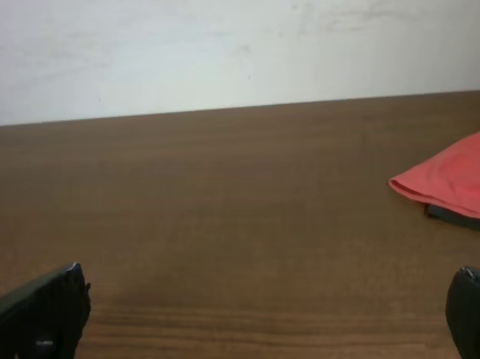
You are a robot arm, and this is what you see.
### In this image, how far are the gripper's fingertips from the red cloth at (457, 181) (inches)? Use a full sentence.
Right now, the red cloth at (457, 181) is 14.6 inches from the gripper tips.

